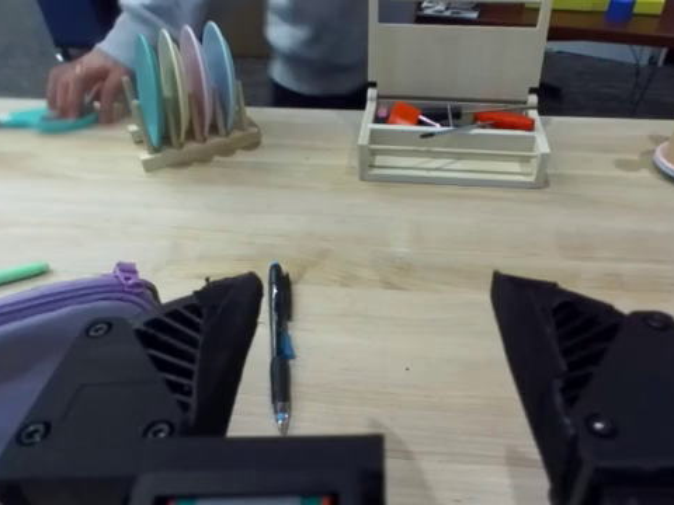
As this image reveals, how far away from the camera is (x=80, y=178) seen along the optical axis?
0.537m

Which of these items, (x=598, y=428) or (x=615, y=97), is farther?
(x=615, y=97)

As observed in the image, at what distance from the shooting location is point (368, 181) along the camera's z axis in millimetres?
513

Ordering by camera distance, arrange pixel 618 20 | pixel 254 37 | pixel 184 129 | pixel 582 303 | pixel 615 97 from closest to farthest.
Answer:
pixel 582 303 < pixel 184 129 < pixel 618 20 < pixel 615 97 < pixel 254 37

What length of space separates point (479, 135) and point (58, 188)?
0.418 metres

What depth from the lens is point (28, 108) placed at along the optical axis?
2.169 feet

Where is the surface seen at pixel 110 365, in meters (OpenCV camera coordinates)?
(-0.055, 0.027, 0.129)

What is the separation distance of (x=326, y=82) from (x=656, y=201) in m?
0.506

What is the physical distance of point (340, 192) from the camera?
1.648 ft

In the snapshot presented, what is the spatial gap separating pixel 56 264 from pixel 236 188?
0.548ft

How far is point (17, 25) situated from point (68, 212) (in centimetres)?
404.0

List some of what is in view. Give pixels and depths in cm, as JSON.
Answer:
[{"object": "black pen", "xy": [280, 344], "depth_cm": 35.7}]

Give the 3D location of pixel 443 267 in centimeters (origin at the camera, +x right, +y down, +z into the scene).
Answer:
(8.7, 1.2, 41.5)

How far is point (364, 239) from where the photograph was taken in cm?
44.6

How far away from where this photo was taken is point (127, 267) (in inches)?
11.69

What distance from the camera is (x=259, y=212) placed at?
48.1 centimetres

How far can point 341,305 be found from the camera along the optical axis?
388 millimetres

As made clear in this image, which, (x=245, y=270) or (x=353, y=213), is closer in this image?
(x=245, y=270)
